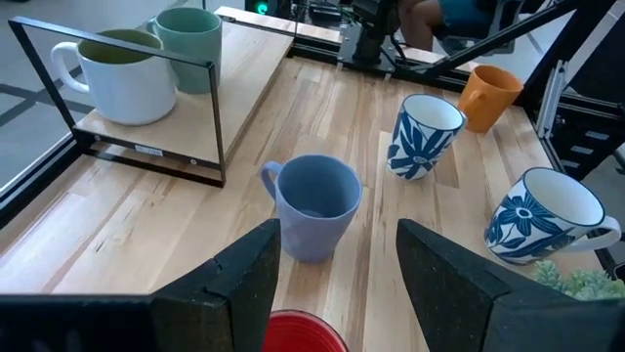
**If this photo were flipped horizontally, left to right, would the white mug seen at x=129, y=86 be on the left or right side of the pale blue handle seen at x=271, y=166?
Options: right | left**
right

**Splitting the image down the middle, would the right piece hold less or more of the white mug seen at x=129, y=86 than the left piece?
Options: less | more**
less

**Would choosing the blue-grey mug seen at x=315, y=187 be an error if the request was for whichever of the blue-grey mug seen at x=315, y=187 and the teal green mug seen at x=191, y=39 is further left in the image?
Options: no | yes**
yes

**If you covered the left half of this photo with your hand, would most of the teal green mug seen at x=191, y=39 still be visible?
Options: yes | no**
no

